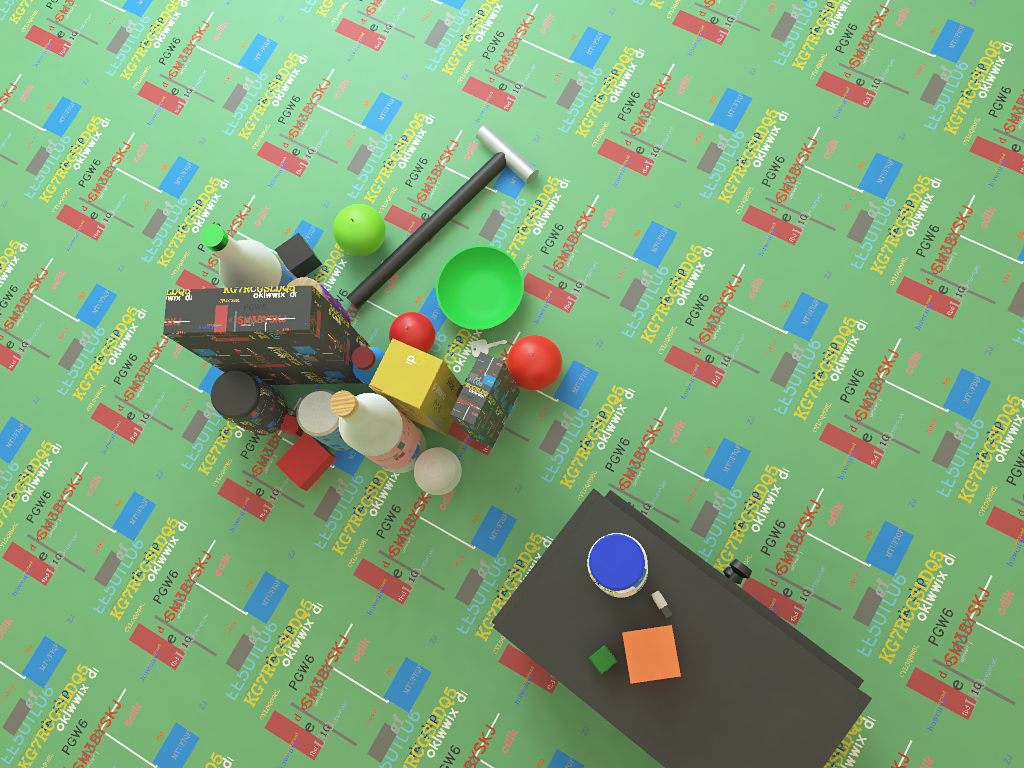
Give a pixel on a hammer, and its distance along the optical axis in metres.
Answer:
(448, 210), 1.617 metres

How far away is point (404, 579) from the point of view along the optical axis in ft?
5.00

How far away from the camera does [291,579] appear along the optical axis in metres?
1.54

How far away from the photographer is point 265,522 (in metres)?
1.57

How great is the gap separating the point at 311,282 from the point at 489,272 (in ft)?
0.88

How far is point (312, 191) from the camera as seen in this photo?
1680 millimetres

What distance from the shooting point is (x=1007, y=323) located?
1.50 m

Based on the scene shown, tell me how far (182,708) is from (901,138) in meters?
1.31

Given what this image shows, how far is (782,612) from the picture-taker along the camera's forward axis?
1.45 m

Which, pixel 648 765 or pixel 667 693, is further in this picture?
pixel 648 765

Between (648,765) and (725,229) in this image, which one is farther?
(725,229)

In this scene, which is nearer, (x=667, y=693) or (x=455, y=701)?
(x=667, y=693)

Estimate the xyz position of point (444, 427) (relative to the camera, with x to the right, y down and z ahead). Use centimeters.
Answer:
(-9.5, 6.2, 153.4)

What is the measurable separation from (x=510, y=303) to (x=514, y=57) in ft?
1.33

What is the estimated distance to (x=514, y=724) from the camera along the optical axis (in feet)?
4.79

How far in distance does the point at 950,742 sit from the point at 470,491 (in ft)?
2.32

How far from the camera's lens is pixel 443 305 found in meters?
1.58

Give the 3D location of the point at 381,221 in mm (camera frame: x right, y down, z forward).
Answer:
(-193, -240, 1602)
